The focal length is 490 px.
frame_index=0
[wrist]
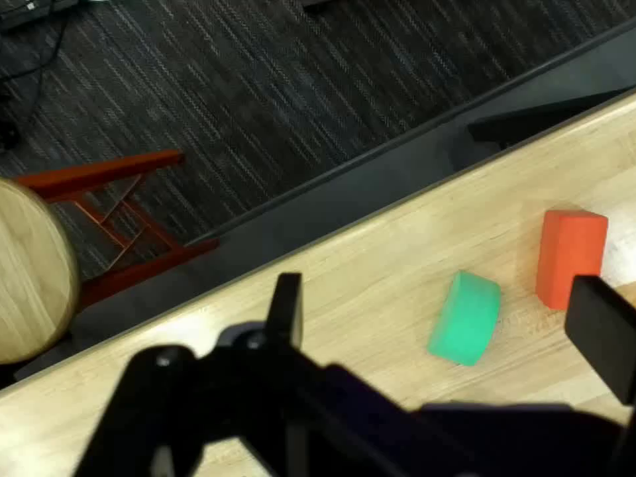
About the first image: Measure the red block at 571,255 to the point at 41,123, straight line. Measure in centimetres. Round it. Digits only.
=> 157
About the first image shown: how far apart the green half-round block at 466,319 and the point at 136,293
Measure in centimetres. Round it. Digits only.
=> 133
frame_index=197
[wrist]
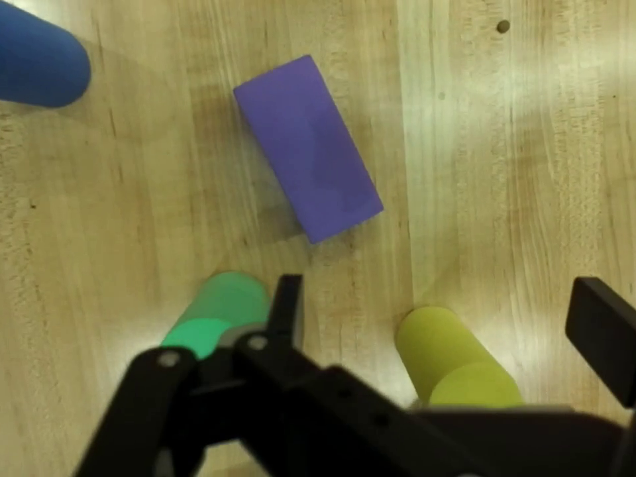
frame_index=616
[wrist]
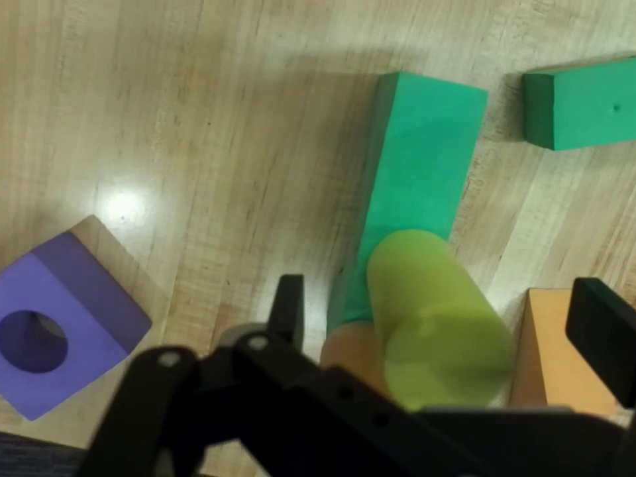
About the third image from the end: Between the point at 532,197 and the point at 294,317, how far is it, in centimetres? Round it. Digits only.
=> 34
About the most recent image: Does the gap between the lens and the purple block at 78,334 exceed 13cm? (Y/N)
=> Y
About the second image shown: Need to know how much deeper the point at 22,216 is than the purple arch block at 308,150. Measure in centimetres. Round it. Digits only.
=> 5
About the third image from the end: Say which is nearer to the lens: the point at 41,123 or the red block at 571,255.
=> red block at 571,255
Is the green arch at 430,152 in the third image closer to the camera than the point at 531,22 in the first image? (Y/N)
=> Y
